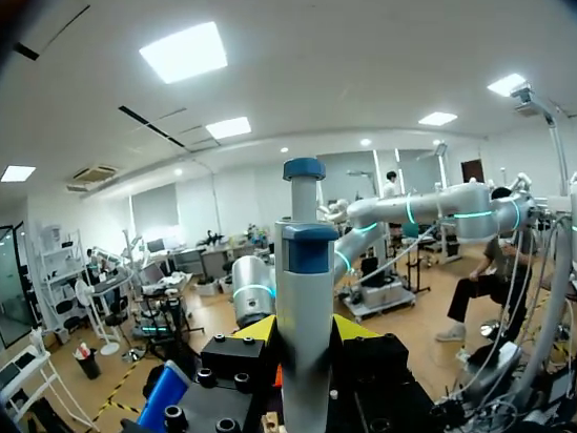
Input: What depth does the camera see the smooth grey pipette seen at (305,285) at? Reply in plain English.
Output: Close to 0.3 feet.
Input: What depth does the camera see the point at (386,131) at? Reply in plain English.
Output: Close to 13.0 feet.
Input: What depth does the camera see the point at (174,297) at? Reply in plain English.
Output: Close to 5.7 feet.
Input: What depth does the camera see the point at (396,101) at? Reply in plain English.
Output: Close to 8.9 feet.
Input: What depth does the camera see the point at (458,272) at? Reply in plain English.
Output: Close to 8.6 feet.
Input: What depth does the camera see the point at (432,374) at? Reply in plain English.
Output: Close to 3.5 feet.
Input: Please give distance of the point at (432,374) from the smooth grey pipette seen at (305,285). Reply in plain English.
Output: roughly 5.9 feet
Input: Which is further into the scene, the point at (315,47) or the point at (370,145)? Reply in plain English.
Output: The point at (370,145) is deeper.
